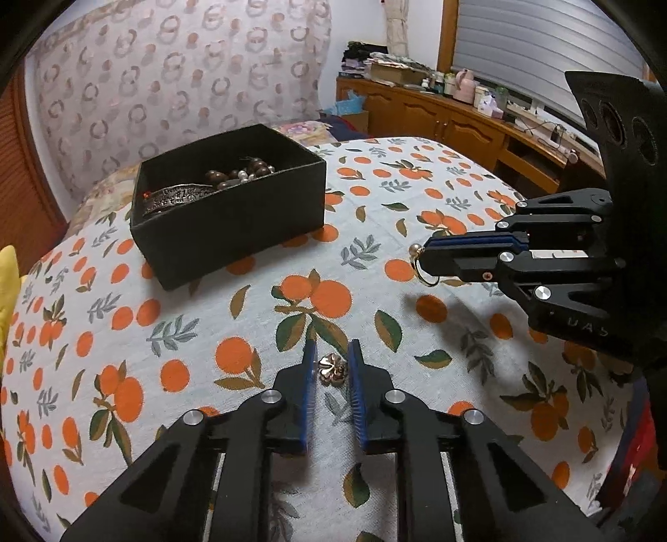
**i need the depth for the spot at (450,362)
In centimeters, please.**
12.9 centimetres

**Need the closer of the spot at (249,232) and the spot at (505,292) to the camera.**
the spot at (505,292)

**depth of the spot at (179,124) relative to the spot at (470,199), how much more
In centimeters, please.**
109.5 centimetres

